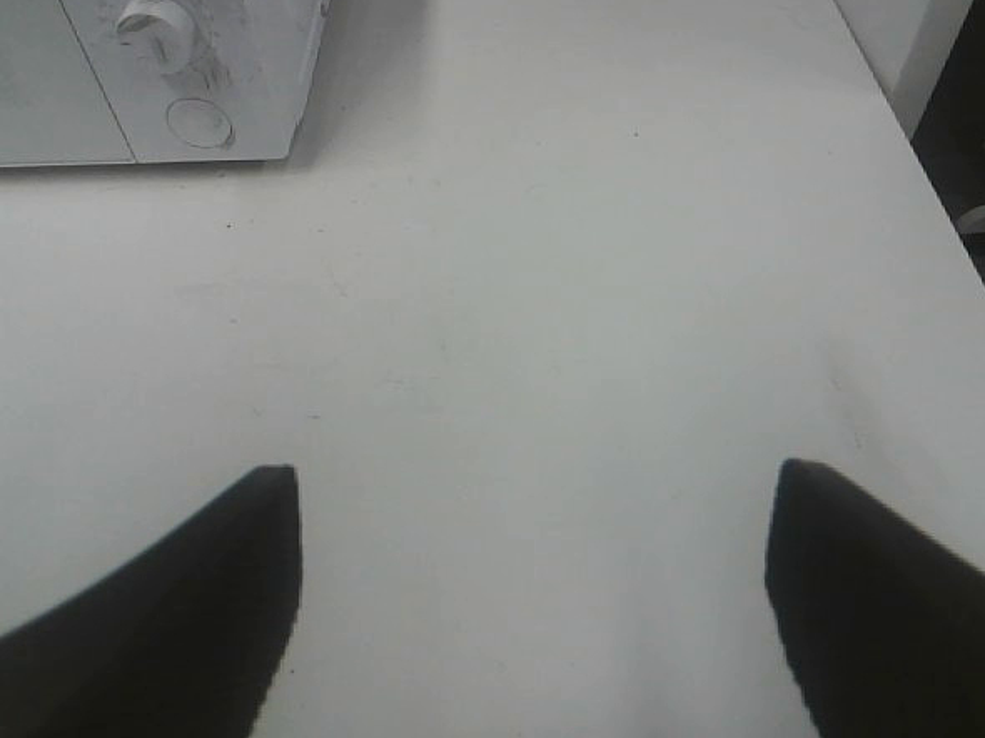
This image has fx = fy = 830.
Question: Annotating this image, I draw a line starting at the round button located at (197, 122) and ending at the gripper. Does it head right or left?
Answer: right

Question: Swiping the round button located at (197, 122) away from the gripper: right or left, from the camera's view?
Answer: left

